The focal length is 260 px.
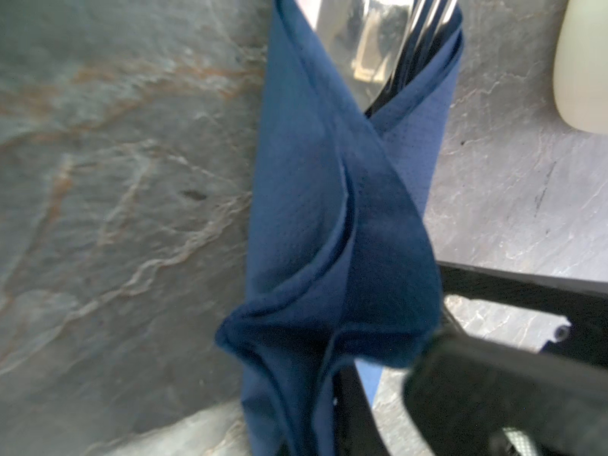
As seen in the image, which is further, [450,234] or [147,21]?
[450,234]

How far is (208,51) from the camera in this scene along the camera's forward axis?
6.3 cm

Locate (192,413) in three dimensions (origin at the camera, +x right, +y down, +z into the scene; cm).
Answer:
(-3.7, 5.9, 9.2)

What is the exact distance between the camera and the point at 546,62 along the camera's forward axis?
0.385 feet

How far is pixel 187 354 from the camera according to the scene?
0.277 ft

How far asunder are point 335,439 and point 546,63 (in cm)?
17.9

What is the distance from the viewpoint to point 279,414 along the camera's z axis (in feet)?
0.226

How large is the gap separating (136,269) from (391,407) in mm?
151

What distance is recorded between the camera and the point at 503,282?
75mm

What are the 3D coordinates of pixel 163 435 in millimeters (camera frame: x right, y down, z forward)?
(-45, 63, 89)

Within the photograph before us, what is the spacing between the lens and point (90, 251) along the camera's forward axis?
0.217 ft

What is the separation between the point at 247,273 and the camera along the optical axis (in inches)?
3.28

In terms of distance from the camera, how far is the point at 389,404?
5.76 inches

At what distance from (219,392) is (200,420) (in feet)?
0.036

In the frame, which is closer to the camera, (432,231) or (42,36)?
(42,36)

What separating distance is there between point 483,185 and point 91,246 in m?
0.157

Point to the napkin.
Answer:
[332,198]

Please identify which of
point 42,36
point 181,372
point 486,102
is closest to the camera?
point 42,36
